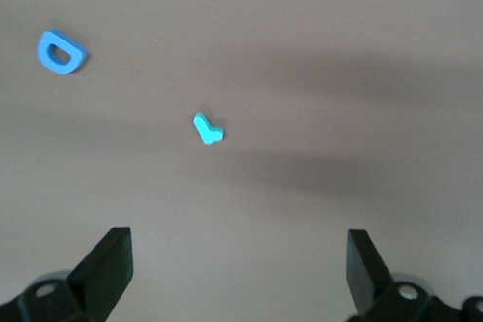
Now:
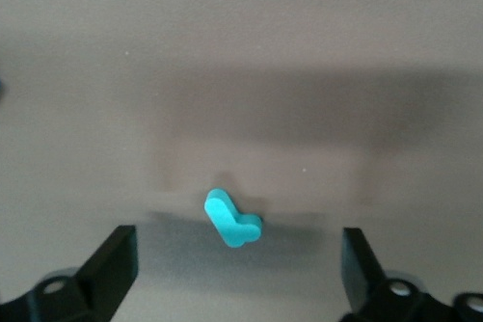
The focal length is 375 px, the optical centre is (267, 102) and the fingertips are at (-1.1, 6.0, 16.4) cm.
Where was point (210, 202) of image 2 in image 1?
[196, 119]
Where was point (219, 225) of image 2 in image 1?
[200, 131]
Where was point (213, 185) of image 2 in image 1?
[198, 110]
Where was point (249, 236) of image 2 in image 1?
[215, 138]
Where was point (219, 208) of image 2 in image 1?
[200, 122]
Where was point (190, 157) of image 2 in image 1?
[186, 95]
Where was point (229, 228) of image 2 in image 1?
[206, 133]
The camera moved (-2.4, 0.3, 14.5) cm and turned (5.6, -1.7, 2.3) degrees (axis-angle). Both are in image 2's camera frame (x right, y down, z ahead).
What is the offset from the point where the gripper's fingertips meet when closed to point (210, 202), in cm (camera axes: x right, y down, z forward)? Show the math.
Same point in image 1: (196, 119)
Lens distortion: small
Without the rotation = (196, 119) rotated by (-5.6, 1.7, -2.3) degrees = (208, 158)
Disparity in y = 158 - 202 = -44 px
Pixels from centre = 158 - 102 = 56 px
Depth = (focal length * move down - pixels from centre * move ahead) / disparity = (375 * 0.3 - 56 * 14.5) / (-44) = (112.5 - 812) / (-44) = -699.5 / (-44) = 15.9 cm
Right of the camera = (x - centre x) * depth / focal length = (210 - 267) * 15.9 / 375 = -2.4 cm
Down from the camera = (y - centre y) * depth / focal length = (202 - 102) * 15.9 / 375 = 4.2 cm
From the fingertips = (right, down, depth) - fingertips = (-2.4, 4.2, 15.9) - (-1.1, 6.0, 16.4) = (-1.3, -1.8, -0.5) cm
Would closing now pinch that exact spot? maybe
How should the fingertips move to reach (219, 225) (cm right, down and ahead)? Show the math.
Same point in image 1: (200, 131)
Lens distortion: small
Without the rotation = (200, 131) rotated by (-5.6, 1.7, -2.3) degrees = (213, 171)
Disparity in y = 171 - 225 = -54 px
Pixels from centre = 171 - 102 = 69 px
Depth = (focal length * move down - pixels from centre * move ahead) / disparity = (375 * 0.3 - 69 * 14.5) / (-54) = (112.5 - 1000.5) / (-54) = -888 / (-54) = 16.4 cm
Right of the camera = (x - centre x) * depth / focal length = (219 - 267) * 16.4 / 375 = -2.1 cm
Down from the camera = (y - centre y) * depth / focal length = (225 - 102) * 16.4 / 375 = 5.4 cm
From the fingertips = (right, down, depth) - fingertips = (-2.1, 5.4, 16.4) - (-1.1, 6.0, 16.4) = (-1.0, -0.6, 0.0) cm
Would closing now pinch that exact spot? yes
